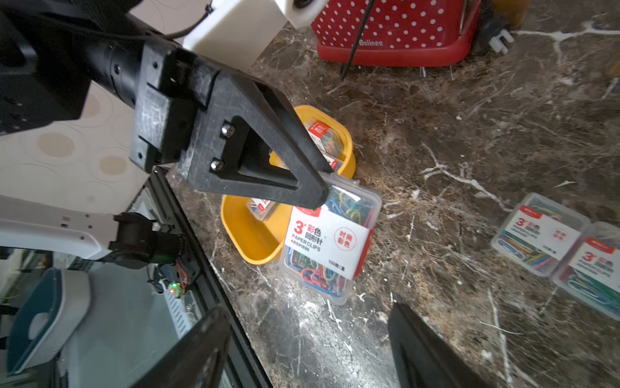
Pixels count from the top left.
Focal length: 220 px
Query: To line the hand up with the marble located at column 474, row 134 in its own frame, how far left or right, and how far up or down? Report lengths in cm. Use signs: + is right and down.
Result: +22.7, -2.2
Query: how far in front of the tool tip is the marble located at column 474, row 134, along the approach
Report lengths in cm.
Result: 24.2
